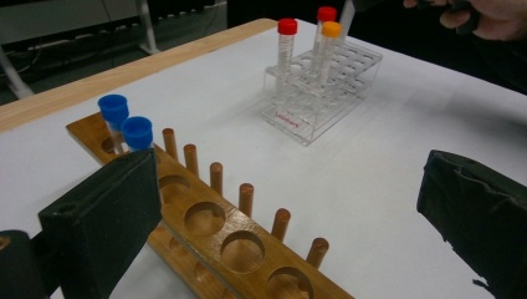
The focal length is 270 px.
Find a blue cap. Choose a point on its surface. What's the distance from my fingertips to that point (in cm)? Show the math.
Where the fingertips would meet: at (286, 167), depth: about 11.4 cm
Blue cap: at (136, 127), depth: about 15.4 cm
Ahead = object depth - fingertip depth = 15.4 - 11.4 = 4.0 cm
Right of the fingertips: about -8.2 cm
Down from the fingertips: about -2.0 cm
Total distance = sqrt(ahead^2 + right^2 + down^2) = sqrt(4.0^2 + (-8.2)^2 + (-2.0)^2) = 9.3 cm
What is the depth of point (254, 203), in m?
0.27
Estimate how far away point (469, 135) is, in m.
0.37
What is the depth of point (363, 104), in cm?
41.1
